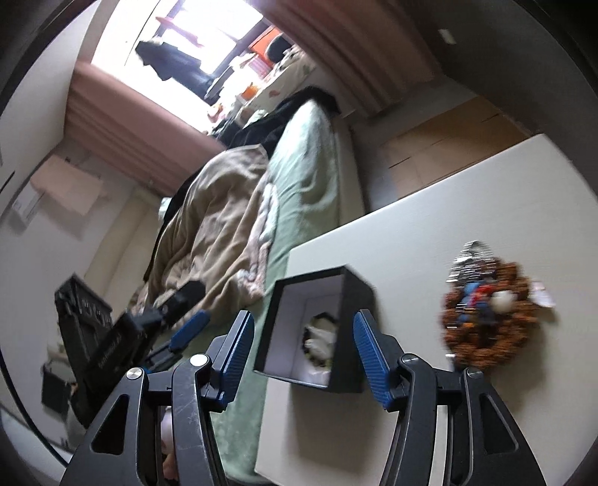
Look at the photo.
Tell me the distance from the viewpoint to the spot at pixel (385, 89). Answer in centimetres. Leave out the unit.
109.8
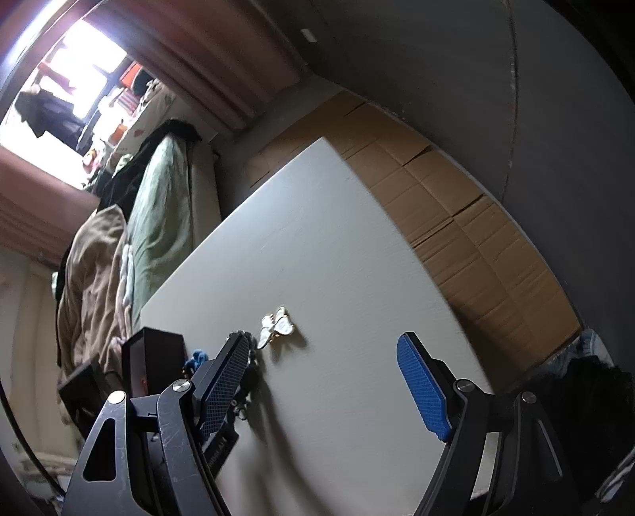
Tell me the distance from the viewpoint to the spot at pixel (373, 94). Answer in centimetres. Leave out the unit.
78.7
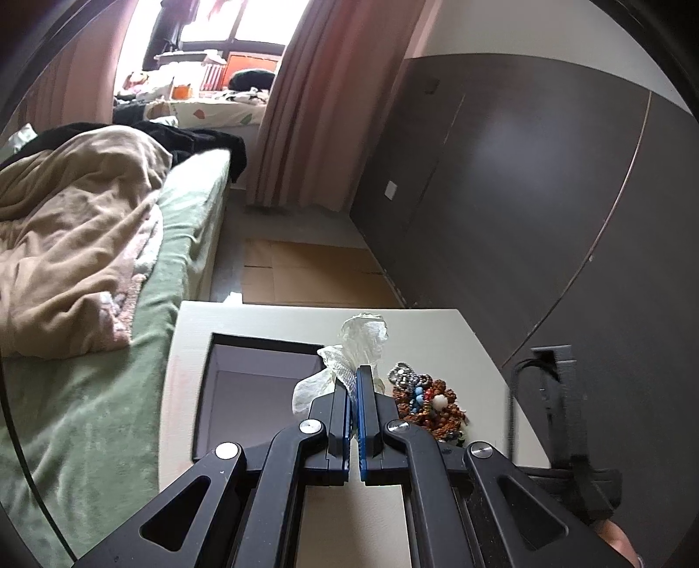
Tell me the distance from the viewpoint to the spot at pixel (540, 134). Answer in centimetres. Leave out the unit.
53.4
